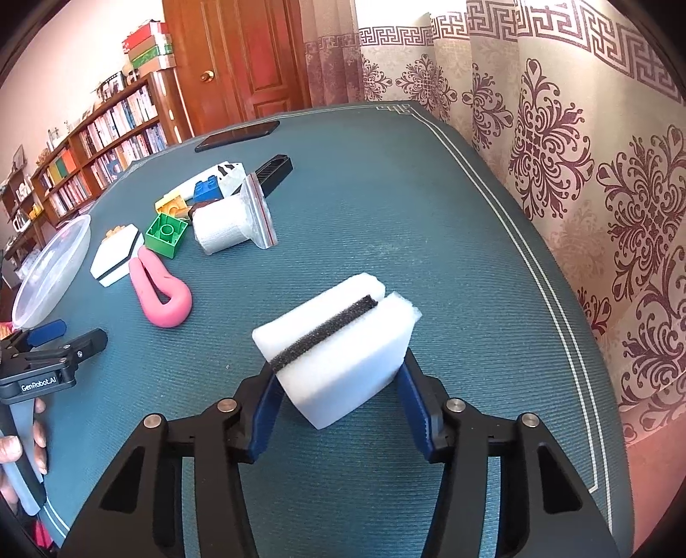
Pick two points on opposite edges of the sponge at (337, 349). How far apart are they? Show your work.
Physical span: about 4.9 cm
Edges: (281, 384), (411, 304)
Span in the image = sqrt((411 - 281)^2 + (384 - 304)^2) = 153 px
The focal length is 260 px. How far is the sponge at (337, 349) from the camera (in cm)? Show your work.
Distance from the camera = focal length * physical span / span in the image = 260 * 4.9 / 153 = 8.3 cm
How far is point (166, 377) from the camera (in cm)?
13.5
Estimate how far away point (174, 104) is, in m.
0.95
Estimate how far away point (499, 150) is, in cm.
23.4
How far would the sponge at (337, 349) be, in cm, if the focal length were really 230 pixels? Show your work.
Distance from the camera = focal length * physical span / span in the image = 230 * 4.9 / 153 = 7.4 cm
